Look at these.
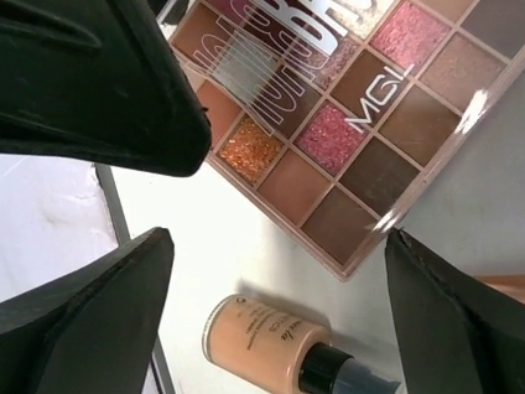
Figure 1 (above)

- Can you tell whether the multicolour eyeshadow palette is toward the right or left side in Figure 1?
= right
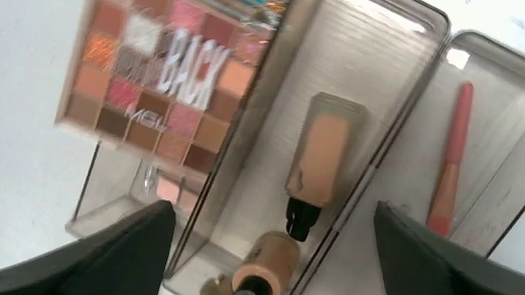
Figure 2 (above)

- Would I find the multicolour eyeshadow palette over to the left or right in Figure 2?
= left
